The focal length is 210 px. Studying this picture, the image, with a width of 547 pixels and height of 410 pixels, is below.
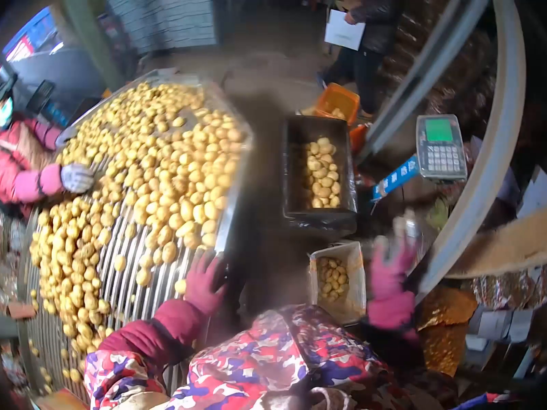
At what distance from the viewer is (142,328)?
292mm

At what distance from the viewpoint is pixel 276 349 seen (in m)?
0.242

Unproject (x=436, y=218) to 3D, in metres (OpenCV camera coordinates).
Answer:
(1.272, 0.108, 1.271)

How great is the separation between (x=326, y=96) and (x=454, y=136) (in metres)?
0.966

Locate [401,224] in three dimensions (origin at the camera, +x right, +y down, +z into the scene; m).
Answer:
(0.241, 0.037, 0.342)

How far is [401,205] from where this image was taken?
1550 millimetres

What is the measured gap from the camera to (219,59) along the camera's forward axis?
1.748 m

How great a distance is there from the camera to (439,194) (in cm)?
126.9

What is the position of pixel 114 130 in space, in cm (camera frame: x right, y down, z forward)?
(-66.4, -31.4, 65.4)

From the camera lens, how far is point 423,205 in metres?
1.404

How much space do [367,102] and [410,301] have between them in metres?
1.809

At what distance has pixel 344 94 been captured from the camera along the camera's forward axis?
3.704 ft

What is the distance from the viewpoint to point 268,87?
2043mm

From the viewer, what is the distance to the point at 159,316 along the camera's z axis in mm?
340

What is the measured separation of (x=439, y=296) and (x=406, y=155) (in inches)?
41.48
